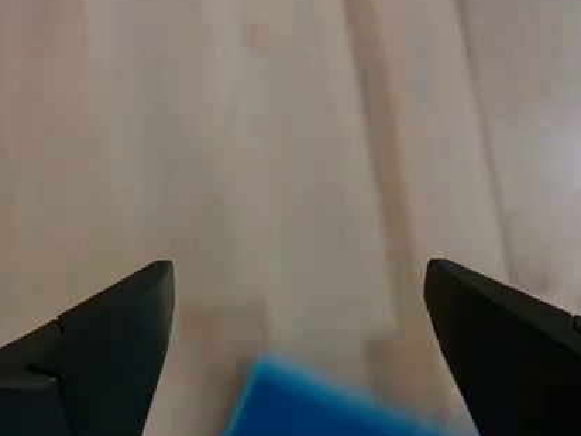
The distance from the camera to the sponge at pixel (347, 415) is 6.3 in.
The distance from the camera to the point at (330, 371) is 6.3 in.
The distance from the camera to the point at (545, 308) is 3.2 in.
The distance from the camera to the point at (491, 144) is 6.9 in.
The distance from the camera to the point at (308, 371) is 6.2 in.
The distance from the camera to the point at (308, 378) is 6.2 in.
